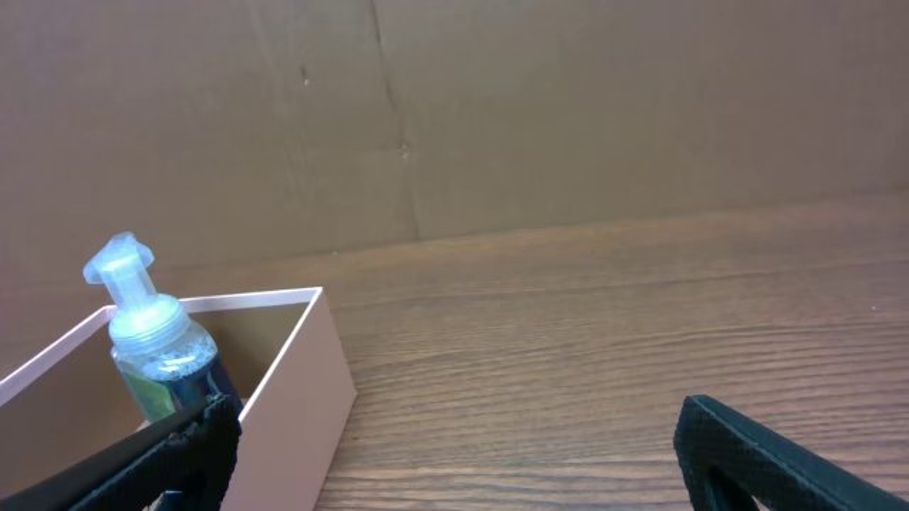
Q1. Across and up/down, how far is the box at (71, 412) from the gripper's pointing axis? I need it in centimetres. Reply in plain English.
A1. The sideways and vertical offset from the gripper's axis to the box at (71, 412) is 27.2 cm left and 16.8 cm down.

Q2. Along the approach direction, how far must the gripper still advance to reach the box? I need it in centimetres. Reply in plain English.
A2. Depth-wise, along the approach, the box lies in front of the fingers by 17.5 cm.

